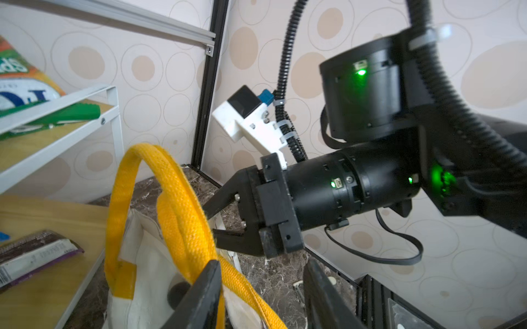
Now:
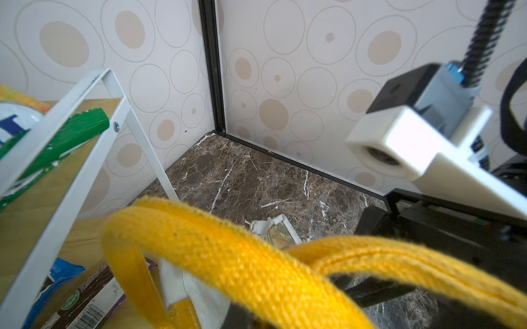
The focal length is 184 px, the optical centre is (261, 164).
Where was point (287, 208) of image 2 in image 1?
hidden
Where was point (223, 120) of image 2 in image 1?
[200, 158]
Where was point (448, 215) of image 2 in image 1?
moved
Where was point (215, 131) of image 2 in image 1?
[190, 165]
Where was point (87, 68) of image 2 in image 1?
[96, 82]
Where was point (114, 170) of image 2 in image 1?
[79, 172]
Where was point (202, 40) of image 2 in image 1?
[200, 92]
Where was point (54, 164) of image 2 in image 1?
[50, 126]
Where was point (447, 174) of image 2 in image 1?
moved
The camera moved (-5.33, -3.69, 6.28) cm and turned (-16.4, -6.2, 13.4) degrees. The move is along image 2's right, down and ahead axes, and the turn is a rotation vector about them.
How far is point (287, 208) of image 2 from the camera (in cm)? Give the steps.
Same point in image 1: hidden, so can't triangulate
Depth by eye ≈ 48.5 cm
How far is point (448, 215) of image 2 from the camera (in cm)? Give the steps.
Same point in image 1: it moved, so can't triangulate
Depth by eye ≈ 10.8 cm
